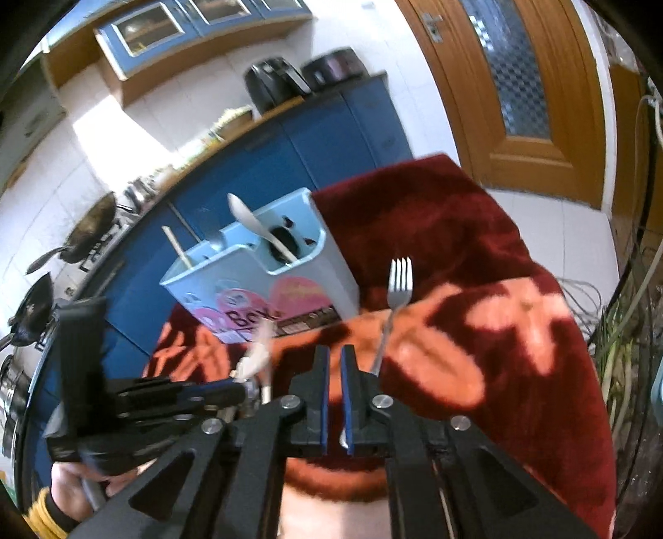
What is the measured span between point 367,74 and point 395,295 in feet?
4.634

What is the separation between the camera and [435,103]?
983mm

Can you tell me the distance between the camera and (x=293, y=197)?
0.717 feet

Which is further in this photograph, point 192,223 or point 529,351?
point 192,223

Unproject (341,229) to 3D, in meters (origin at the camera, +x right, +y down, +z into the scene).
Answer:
(0.012, -0.080, 0.345)

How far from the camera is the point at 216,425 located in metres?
0.064

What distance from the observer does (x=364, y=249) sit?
293 millimetres

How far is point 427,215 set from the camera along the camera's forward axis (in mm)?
274

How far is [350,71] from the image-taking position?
0.928 meters

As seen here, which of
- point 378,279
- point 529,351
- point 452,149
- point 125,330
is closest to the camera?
point 529,351

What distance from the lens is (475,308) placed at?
17.5cm

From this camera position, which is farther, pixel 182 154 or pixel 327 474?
pixel 182 154

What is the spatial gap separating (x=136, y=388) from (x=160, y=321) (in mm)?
601

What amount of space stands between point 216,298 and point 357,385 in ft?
0.625

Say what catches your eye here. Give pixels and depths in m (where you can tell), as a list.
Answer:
- white spoon [259, 226]: 0.228 m
- single chopstick [176, 246]: 0.272 m
- metal fork [392, 307]

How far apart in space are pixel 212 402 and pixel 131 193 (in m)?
1.061

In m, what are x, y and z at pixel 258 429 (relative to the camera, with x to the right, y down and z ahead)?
(-0.022, 0.042, 0.064)

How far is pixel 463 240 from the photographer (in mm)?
229
